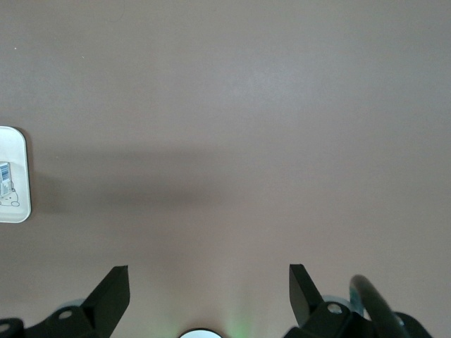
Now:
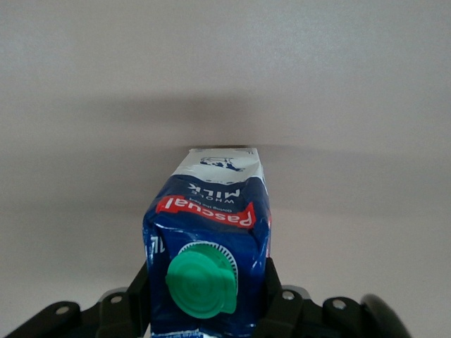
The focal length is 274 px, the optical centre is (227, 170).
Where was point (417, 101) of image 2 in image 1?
[336, 124]
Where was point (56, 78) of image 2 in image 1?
[147, 109]
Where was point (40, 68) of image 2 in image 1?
[139, 104]
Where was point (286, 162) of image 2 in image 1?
[271, 156]
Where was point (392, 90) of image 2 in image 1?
[323, 118]
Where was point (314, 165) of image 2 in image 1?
[286, 157]
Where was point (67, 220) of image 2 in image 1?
[140, 193]
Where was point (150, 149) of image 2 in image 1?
[196, 149]
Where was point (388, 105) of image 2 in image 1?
[322, 125]
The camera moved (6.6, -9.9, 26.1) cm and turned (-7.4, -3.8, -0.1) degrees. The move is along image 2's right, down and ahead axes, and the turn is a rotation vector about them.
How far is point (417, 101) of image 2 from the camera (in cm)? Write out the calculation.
Same point in image 1: (336, 124)
Lens distortion: small
Corrected for the turn = (336, 124) rotated by (7.4, 3.8, 0.1) degrees = (362, 85)
Parallax in x = 362 - 417 = -55 px
Pixels from centre = 362 - 227 = 135 px
Depth = (focal length * move right - pixels from centre * move ahead) / parallax = (274 * 6.6 - 135 * 26.1) / (-55) = (1808.4 - 3523.5) / (-55) = -1715.1 / (-55) = 31.2 cm
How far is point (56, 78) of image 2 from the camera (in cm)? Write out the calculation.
Same point in image 1: (147, 109)
Lens distortion: small
Corrected for the turn = (147, 109) rotated by (7.4, 3.8, 0.1) degrees = (164, 72)
Parallax in x = 164 - 56 = 108 px
Pixels from centre = 164 - 227 = -63 px
Depth = (focal length * move right - pixels from centre * move ahead) / parallax = (274 * 6.6 - (-63) * 26.1) / 108 = (1808.4 - (-1644.3)) / 108 = 3452.7 / 108 = 32.0 cm
